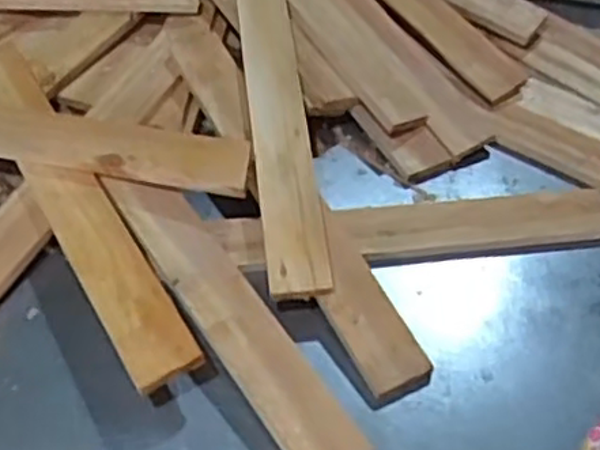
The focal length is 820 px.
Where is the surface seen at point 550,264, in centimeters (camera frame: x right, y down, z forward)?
(25.1, 4.0, 81.1)

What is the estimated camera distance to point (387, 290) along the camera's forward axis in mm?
784

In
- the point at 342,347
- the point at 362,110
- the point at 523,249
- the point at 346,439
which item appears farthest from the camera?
the point at 362,110

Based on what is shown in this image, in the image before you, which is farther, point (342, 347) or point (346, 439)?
point (342, 347)

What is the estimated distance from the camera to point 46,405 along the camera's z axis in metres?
0.709

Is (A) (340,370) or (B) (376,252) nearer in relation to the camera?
(A) (340,370)

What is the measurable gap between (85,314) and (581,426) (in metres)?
0.460

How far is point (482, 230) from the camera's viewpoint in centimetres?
82.5

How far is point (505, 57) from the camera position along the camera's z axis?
39.02 inches

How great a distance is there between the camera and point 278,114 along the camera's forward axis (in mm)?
864

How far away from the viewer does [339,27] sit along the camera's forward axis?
0.983 metres

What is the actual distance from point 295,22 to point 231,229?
0.288 m

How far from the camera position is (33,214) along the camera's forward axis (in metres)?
0.790

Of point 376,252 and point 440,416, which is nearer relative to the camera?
point 440,416

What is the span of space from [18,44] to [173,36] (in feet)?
0.596

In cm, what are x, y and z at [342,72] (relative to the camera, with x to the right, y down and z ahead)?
(4.8, -17.3, 92.0)

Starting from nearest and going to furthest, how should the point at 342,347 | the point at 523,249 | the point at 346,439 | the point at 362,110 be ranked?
the point at 346,439
the point at 342,347
the point at 523,249
the point at 362,110

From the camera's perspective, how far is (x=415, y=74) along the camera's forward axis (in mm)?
971

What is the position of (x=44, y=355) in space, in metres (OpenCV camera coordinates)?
(-0.228, 0.117, 0.741)

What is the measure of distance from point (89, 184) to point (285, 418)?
303mm

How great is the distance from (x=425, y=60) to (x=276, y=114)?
0.247m

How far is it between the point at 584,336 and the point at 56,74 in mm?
633

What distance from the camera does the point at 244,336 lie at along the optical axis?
28.06 inches
